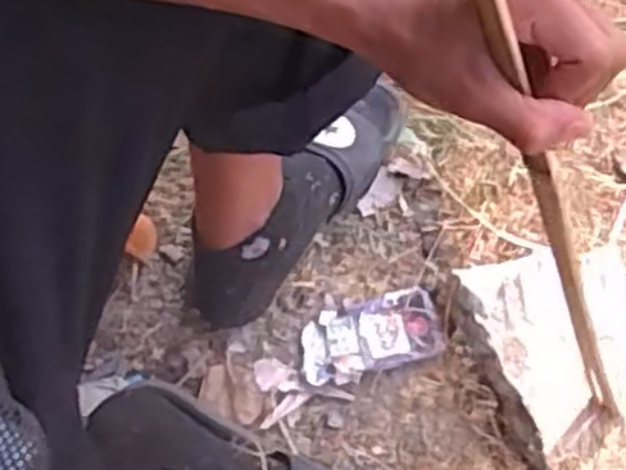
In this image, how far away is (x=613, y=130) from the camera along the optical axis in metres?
0.82

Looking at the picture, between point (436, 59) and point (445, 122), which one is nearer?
point (436, 59)

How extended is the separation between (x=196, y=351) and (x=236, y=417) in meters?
0.06

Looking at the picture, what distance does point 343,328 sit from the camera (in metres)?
0.75

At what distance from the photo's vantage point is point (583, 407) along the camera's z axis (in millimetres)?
690

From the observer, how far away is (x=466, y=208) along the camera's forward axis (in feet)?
2.58

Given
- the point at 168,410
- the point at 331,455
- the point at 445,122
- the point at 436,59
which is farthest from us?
the point at 445,122

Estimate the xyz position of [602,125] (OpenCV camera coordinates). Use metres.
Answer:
(0.265, -0.100, 0.823)

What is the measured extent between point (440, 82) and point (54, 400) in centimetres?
22.6

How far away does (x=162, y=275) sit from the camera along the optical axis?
783 millimetres

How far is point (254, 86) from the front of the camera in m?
0.53

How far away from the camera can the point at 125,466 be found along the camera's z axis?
1.943 ft

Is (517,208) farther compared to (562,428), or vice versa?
(517,208)

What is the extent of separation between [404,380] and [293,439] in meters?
0.10

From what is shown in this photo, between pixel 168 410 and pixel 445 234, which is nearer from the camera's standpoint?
pixel 168 410

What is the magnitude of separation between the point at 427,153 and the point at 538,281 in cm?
16.2

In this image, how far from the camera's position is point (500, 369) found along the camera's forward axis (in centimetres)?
70.5

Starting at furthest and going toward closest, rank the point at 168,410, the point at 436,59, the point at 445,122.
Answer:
the point at 445,122, the point at 168,410, the point at 436,59

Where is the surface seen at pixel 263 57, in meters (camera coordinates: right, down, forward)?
(-0.028, -0.102, 0.527)

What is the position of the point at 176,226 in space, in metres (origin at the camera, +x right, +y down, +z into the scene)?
(-0.117, -0.007, 0.795)

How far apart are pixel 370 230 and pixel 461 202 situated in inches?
3.27

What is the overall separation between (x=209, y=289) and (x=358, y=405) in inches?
6.19

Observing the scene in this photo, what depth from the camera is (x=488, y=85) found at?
0.37 meters
